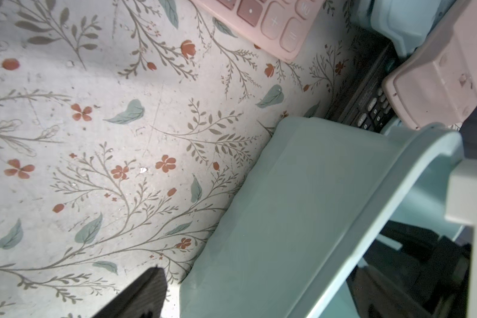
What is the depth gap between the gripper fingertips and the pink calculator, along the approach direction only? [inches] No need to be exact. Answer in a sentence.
Projected onto the approach axis, the distance from the fingertips to the pink calculator comes to 5 inches.
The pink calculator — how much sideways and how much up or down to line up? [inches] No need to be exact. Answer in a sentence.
Depth aside, aligning with the pink calculator needs a move of 0 inches right and 5 inches up.
